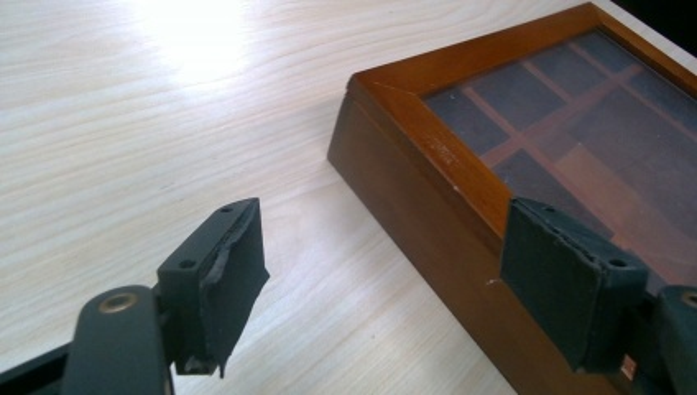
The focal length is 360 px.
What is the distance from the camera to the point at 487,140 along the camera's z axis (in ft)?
0.59

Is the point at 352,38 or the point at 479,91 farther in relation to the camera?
the point at 352,38

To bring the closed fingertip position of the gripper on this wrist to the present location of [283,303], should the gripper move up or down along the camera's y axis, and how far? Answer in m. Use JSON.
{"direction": "down", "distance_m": 0.040}

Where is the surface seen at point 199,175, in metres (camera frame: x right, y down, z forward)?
(-0.078, -0.012, 0.187)

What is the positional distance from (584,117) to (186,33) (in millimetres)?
263

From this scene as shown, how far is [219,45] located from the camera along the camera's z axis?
24.6 cm

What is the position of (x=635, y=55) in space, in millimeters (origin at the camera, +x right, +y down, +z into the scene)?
(225, -112, 278)

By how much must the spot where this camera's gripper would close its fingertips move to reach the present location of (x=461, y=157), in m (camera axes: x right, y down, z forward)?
(0.040, -0.025, 0.044)

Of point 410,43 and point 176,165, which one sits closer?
point 176,165

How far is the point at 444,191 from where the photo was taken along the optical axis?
15.2 cm

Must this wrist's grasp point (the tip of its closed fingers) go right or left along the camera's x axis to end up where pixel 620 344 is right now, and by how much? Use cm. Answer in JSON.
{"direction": "right", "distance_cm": 4.0}

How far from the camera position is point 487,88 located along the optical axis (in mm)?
202

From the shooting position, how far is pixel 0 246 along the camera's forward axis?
147mm

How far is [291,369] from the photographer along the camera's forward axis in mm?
147

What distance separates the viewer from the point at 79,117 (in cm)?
18.8

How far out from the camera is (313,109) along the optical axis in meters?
0.23

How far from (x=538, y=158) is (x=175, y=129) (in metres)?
0.20

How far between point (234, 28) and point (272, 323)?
0.21 meters

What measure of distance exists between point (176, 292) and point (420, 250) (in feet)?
0.43

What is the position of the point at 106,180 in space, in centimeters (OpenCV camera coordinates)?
(-11.9, -0.9, 17.3)

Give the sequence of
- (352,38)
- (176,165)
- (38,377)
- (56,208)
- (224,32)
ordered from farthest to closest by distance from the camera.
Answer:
(352,38), (224,32), (176,165), (56,208), (38,377)

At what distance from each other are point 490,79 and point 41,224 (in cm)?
23.7

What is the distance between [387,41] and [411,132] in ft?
0.56

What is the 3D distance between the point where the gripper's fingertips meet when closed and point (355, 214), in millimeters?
83

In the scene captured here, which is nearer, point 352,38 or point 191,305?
point 191,305

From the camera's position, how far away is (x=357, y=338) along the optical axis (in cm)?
16.0

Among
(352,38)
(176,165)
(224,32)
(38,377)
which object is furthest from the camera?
(352,38)
